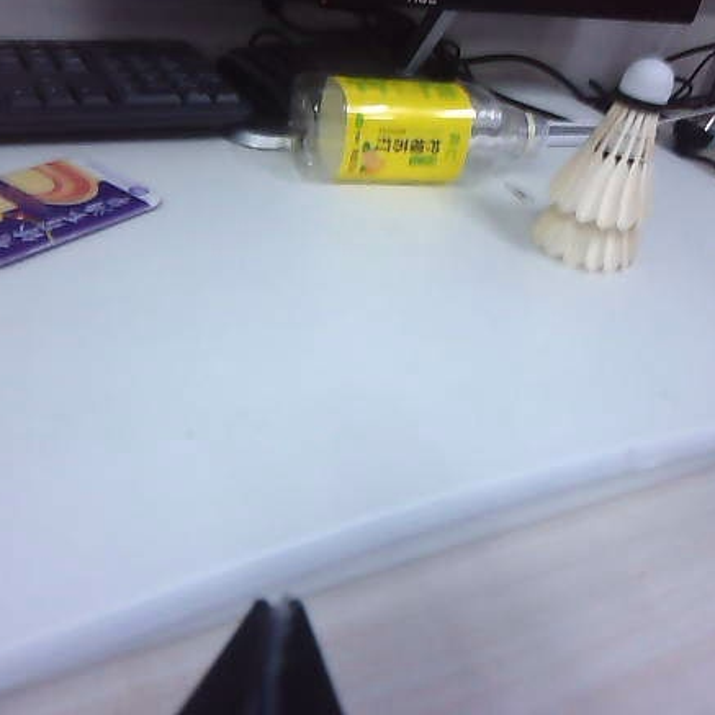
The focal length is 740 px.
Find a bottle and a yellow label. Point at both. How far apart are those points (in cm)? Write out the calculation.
Bottle: pixel (364, 130), depth ≈ 44.5 cm
Yellow label: pixel (408, 133), depth ≈ 45.5 cm
Difference across the image ≈ 2.7 cm
Depth difference = 45.5 − 44.5 = 1.0 cm
Straight-line distance = √(difference across the image² + depth difference²) = √(2.7² + 1.0²) = 2.9 cm
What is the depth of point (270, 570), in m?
0.240
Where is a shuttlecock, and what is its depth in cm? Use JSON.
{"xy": [596, 211], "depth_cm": 41.0}
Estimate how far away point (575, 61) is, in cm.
75.9
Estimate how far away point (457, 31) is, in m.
0.679
